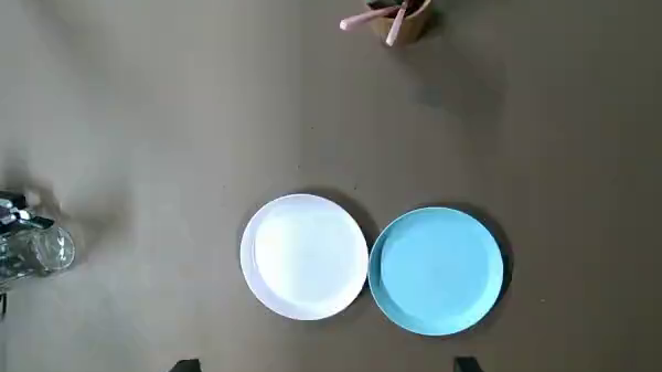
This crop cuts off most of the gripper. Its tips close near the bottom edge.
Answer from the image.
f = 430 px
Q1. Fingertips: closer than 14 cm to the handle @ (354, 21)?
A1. No

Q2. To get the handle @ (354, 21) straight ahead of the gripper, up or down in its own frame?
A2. Up

